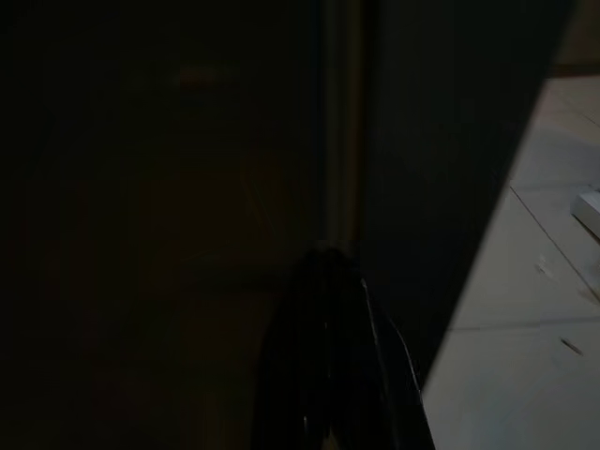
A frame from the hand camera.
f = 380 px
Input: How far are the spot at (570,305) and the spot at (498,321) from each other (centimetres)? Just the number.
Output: 20.1
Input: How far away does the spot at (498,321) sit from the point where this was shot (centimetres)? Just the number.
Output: 95.1
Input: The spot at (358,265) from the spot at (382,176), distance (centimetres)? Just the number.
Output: 2.5
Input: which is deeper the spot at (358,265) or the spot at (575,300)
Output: spot at (575,300)
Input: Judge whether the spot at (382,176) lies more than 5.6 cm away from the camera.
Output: yes
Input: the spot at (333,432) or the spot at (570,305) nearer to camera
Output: spot at (333,432)
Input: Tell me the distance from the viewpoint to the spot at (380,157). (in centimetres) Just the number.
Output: 9.2
